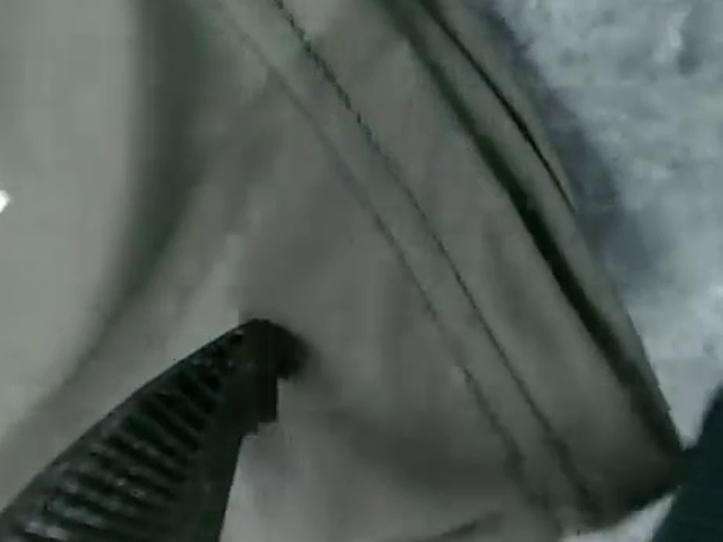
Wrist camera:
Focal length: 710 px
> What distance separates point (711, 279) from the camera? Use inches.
5.3 inches
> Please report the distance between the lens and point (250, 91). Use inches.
4.7 inches
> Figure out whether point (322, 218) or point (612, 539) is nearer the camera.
point (322, 218)
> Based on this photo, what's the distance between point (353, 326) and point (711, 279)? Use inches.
2.6 inches
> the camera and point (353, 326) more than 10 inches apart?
no
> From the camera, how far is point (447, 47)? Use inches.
4.6 inches
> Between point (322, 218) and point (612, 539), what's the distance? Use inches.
3.7 inches
